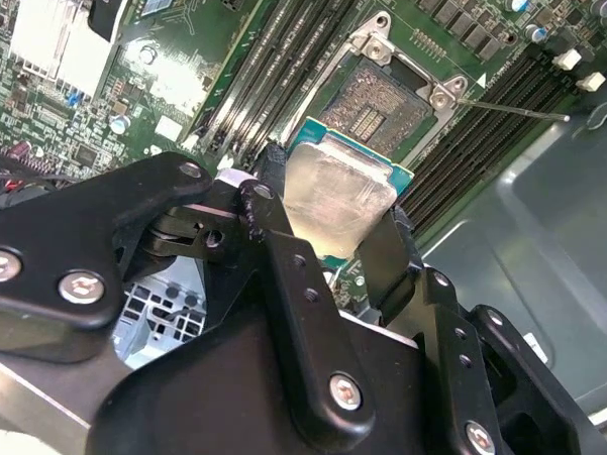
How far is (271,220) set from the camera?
10.2 centimetres

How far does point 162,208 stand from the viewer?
91mm

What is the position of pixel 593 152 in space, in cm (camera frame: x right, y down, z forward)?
(15.2, -3.9, 20.6)

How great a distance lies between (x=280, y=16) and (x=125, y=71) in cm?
9.0

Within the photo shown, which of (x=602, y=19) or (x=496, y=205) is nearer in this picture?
(x=602, y=19)

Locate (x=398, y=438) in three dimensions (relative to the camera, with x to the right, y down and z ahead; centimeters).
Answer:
(1.6, 3.6, 6.8)

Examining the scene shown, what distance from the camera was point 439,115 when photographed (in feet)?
0.75

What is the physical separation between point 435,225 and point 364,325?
19.9cm

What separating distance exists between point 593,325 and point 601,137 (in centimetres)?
10.3

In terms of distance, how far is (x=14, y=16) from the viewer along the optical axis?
20.0 centimetres

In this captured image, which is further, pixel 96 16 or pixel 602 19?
pixel 602 19

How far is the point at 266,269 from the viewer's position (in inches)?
3.30

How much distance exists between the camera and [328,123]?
230 millimetres

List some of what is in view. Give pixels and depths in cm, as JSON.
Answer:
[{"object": "dark square socket", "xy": [381, 103], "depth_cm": 22.4}, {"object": "cpu", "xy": [338, 199], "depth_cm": 14.5}, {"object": "thin lever rod", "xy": [517, 111], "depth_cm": 22.5}]

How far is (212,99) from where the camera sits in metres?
0.20

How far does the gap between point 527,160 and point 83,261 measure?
0.25 metres

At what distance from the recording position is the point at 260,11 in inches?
6.97

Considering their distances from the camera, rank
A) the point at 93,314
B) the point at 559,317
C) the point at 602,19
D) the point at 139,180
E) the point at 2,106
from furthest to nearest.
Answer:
the point at 2,106, the point at 602,19, the point at 559,317, the point at 139,180, the point at 93,314
